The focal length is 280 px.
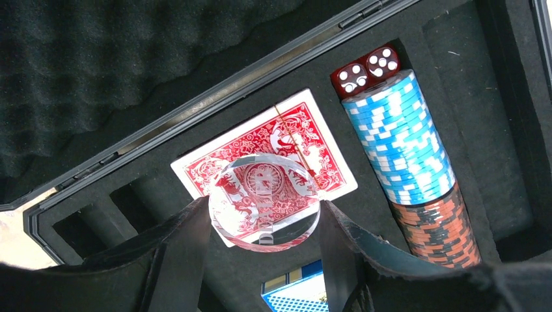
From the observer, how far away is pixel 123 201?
187 millimetres

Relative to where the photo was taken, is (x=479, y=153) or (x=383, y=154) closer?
(x=383, y=154)

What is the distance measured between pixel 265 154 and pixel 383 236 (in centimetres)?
9.7

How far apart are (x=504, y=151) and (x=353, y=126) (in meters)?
0.113

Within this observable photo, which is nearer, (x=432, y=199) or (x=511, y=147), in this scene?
(x=432, y=199)

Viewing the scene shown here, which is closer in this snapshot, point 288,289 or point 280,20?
point 280,20

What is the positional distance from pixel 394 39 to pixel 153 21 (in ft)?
0.389

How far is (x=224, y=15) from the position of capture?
13.4 centimetres

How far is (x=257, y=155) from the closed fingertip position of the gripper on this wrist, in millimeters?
26

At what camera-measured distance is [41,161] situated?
17.3 centimetres

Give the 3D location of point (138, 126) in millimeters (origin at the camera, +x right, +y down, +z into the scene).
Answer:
(-81, -18, 159)

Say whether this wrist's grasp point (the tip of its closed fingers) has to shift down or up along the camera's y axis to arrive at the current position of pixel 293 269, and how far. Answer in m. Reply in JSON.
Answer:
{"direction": "down", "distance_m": 0.052}

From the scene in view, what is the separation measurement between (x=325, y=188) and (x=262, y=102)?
0.062m

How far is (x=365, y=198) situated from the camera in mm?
172

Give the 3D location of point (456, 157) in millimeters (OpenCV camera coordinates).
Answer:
(103, 0, 162)

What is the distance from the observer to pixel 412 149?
14.4 cm

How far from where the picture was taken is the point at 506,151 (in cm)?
18.6

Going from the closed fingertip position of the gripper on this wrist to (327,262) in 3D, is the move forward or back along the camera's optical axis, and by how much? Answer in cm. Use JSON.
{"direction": "back", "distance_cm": 3.5}

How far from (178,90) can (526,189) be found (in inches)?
9.43

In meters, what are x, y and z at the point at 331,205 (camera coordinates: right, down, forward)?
(0.023, 0.022, 0.126)

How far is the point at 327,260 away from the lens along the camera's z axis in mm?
114

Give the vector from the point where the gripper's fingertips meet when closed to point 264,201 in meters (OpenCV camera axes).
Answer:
(0.000, -0.002, -0.006)

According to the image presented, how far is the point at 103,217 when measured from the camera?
0.689 feet

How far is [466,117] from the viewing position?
0.177 metres

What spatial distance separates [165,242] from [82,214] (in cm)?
16.9
